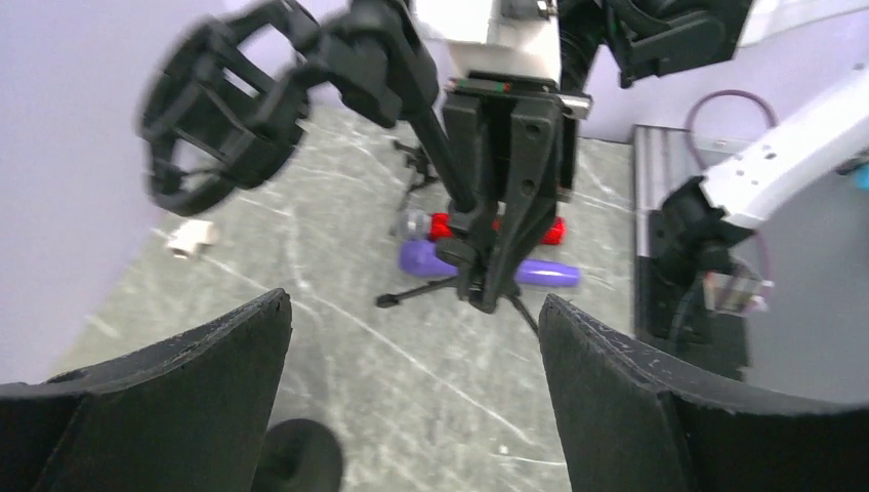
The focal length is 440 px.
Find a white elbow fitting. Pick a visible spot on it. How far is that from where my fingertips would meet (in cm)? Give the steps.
Where the fingertips would meet: pixel (415, 300), depth ≈ 14.9 cm
White elbow fitting: pixel (197, 235), depth ≈ 63.2 cm
Ahead = object depth - fingertip depth = 63.2 - 14.9 = 48.3 cm
Right of the fingertips ≈ -33.3 cm
Down from the fingertips ≈ -3.7 cm
Total distance = sqrt(ahead^2 + right^2 + down^2) = sqrt(48.3^2 + (-33.3)^2 + (-3.7)^2) = 58.8 cm
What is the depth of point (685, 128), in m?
0.738
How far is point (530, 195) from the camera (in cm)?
24.6
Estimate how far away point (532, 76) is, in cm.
23.0
